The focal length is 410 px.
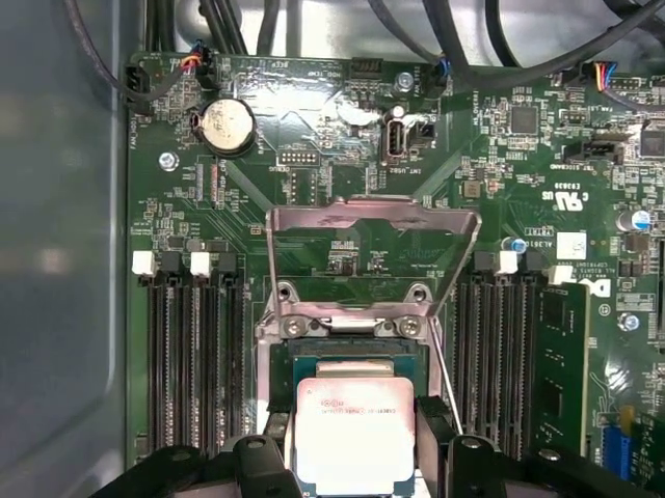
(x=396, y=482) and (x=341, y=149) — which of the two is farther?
(x=341, y=149)

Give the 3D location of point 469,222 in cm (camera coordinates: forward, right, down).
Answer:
(17.2, 5.7, -1.3)

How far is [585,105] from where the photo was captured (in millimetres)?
176

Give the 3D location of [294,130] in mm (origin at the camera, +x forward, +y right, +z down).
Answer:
(168, -15, -51)

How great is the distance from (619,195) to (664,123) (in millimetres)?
38

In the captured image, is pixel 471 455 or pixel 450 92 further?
pixel 450 92

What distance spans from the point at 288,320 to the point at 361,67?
107 mm

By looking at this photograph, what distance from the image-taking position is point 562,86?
0.175m

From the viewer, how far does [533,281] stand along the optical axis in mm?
162

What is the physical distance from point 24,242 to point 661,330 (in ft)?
0.790

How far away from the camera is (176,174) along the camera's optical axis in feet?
0.543

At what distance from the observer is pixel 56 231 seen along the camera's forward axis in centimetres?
12.3

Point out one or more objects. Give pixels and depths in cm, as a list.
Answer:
- socket [354,329]: 16.6 cm
- green board [312,156]: 16.9 cm
- round silver battery [227,125]: 16.1 cm
- cpu [354,419]: 14.4 cm

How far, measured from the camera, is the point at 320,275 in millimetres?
170

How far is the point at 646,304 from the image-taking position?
179mm

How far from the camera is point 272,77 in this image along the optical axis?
0.548 ft

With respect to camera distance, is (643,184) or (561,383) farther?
(643,184)

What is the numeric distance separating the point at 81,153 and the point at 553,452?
16.6 cm
